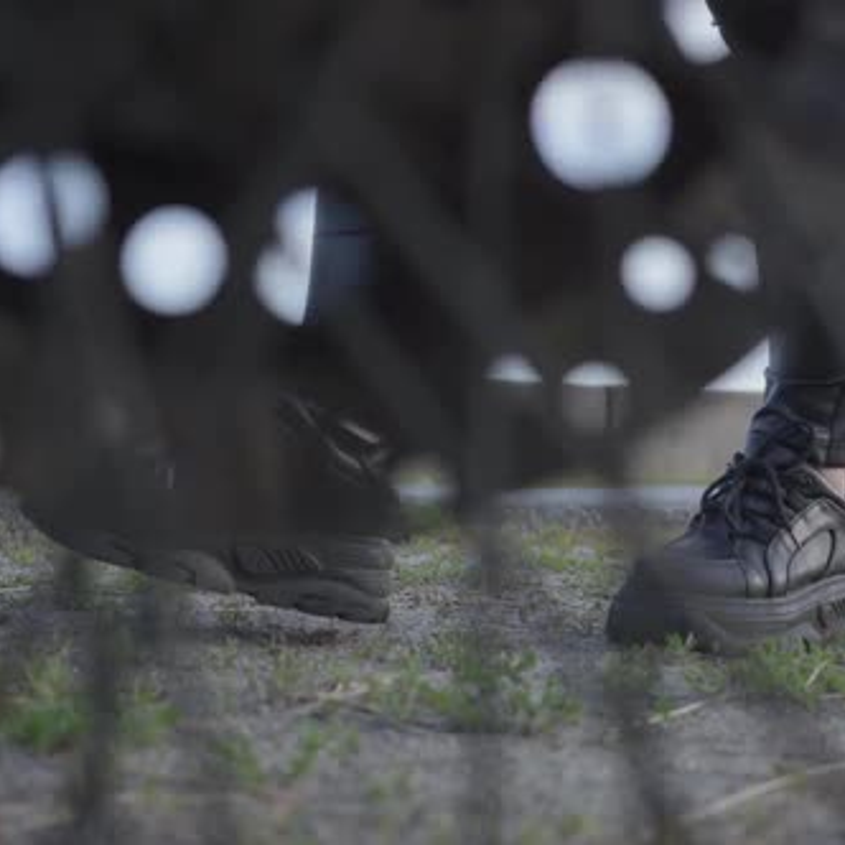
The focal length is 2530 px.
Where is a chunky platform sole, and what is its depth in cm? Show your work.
Position in the image: (268, 571)
Edge pixels: (54, 538), (390, 584)
Size in the image = √((390 - 54)² + (584 - 538)²) = 339 px
True size ≈ 26.8 cm
Distance = focal length · true size / size in the image = 2530 · 26.8 / 339 = 200.0 cm
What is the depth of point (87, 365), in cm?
124.3
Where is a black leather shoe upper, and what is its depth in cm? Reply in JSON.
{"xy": [764, 523], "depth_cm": 206.4}
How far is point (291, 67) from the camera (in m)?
1.26
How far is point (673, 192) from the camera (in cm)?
136.3
